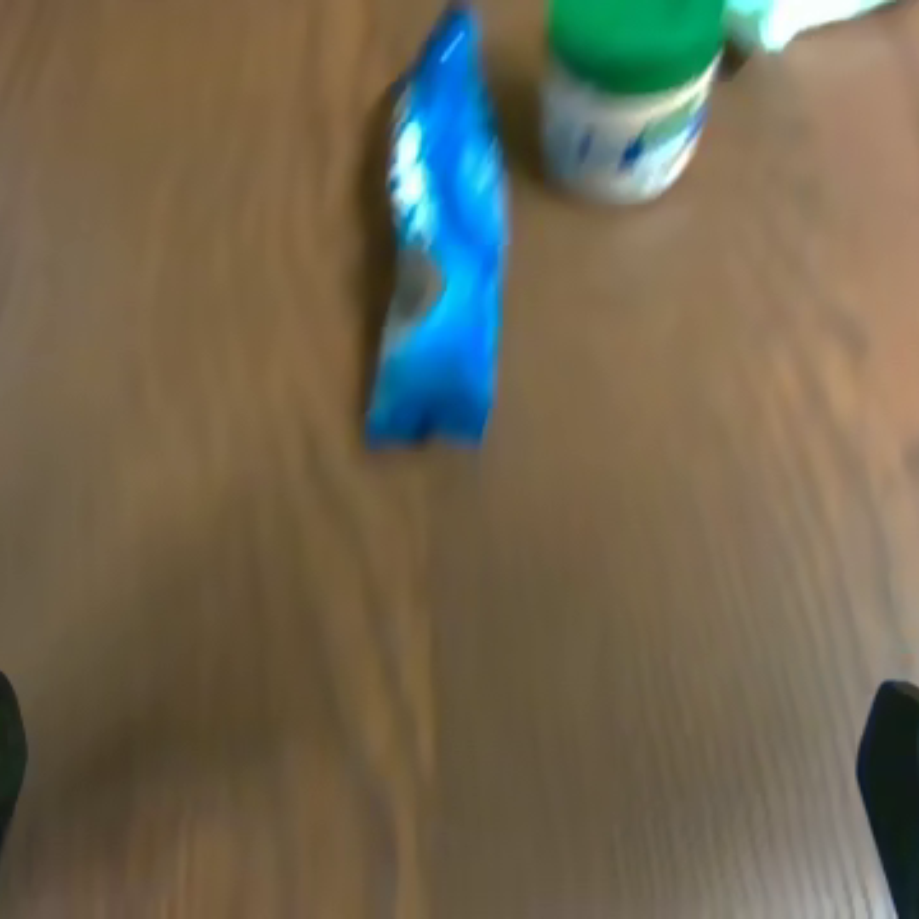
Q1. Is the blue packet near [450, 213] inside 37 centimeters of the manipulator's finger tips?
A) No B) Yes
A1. B)

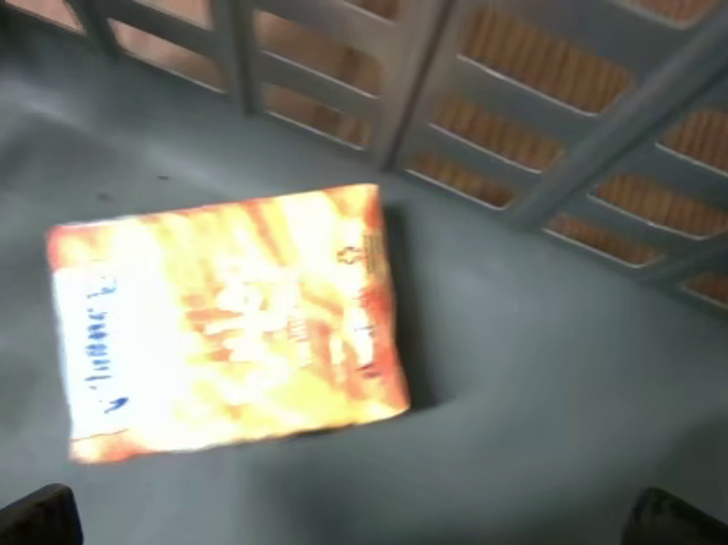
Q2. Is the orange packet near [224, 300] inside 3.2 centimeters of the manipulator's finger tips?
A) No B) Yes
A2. A)

